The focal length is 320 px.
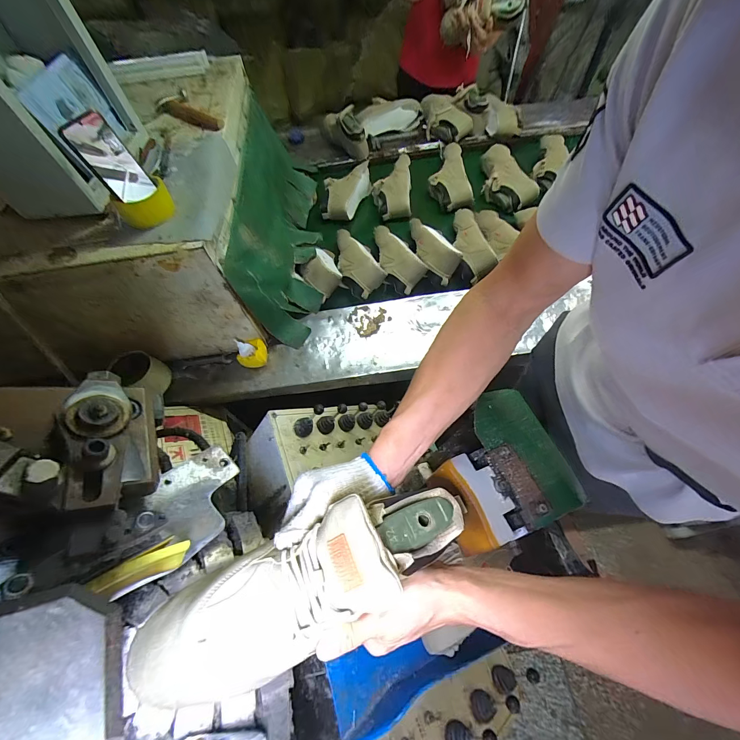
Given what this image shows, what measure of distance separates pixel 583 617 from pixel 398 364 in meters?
0.622

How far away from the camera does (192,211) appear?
2.072 ft

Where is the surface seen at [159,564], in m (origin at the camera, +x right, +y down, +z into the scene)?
(-0.181, 0.167, 0.279)

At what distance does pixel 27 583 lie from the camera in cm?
19.9

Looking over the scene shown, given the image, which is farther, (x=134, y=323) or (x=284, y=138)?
(x=284, y=138)

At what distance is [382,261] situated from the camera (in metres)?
1.014

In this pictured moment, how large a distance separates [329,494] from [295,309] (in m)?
0.676

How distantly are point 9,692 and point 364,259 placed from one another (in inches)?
39.70

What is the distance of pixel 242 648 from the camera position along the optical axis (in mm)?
261

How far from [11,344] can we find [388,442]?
3.080 ft

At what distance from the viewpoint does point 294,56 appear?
170.5 cm

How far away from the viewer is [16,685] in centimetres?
7.2

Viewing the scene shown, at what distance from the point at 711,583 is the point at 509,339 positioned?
4.867 ft

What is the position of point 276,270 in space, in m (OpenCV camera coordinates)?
(-0.253, -0.266, 0.872)

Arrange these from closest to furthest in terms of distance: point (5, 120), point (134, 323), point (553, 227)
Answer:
point (553, 227) < point (5, 120) < point (134, 323)

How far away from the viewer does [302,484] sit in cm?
36.2

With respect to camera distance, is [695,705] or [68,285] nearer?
[695,705]

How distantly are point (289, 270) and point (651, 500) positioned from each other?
35.75 inches

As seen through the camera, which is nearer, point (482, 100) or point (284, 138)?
point (482, 100)

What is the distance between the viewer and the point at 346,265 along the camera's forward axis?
1.000 meters

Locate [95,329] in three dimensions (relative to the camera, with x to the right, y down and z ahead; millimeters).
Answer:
(-629, -92, 741)

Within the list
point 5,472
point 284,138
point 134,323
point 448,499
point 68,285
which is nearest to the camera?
point 5,472

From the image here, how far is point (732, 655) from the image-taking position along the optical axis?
24.1 centimetres
